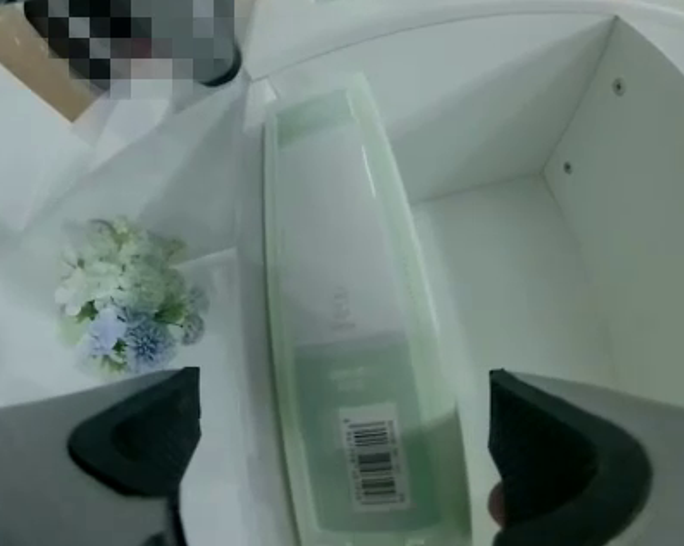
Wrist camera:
What is the depth value of the barcode label located at x=376, y=462?
(A) 0.8in (B) 1.5in (C) 4.5in (D) 2.6in
D
How much distance separates the camera from the spot at pixel x=395, y=393?
(A) 1.5in (B) 0.8in (C) 0.5in (D) 2.8in
D
Which of the spot at pixel x=429, y=481 or the spot at pixel x=107, y=135 is the shorter distance from the camera?
(A) the spot at pixel x=107, y=135 (B) the spot at pixel x=429, y=481
B
Estimate depth: the spot at pixel x=421, y=341.
(A) 5.4in (B) 9.9in (C) 2.9in (D) 1.6in
C
does the camera sit more than 5in from the box located at x=343, y=316
(A) No (B) Yes
A
What's the range from the camera to the spot at pixel x=257, y=35?
(A) 3.0in (B) 4.2in (C) 5.9in
C
What's the 3D distance the box located at x=343, y=316 to the barcode label located at x=376, y=462?
(A) 1.7in (B) 3.3in
A
What is the distance between the camera and the spot at pixel x=214, y=216?
(A) 5.7in (B) 11.9in
B
